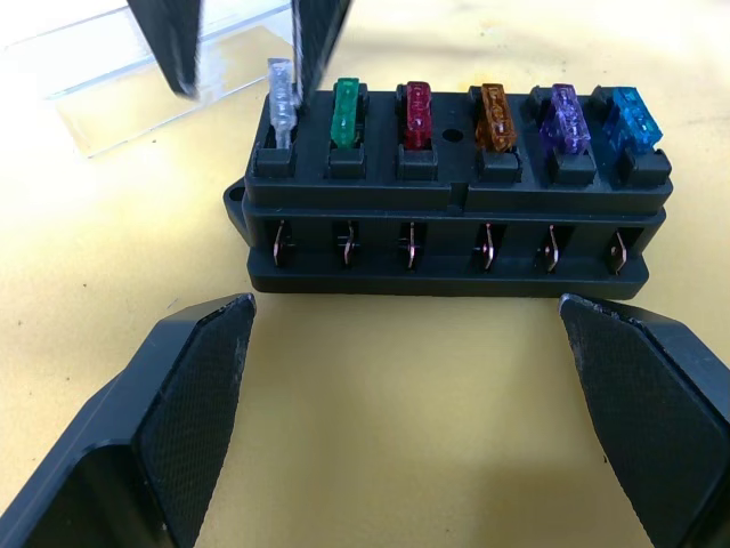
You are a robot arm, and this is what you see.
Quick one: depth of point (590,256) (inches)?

4.2

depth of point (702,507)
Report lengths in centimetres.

6.0

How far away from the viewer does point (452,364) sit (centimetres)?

10.3

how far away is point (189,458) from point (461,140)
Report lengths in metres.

0.083

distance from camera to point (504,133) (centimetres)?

9.6

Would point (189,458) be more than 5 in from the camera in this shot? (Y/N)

N.

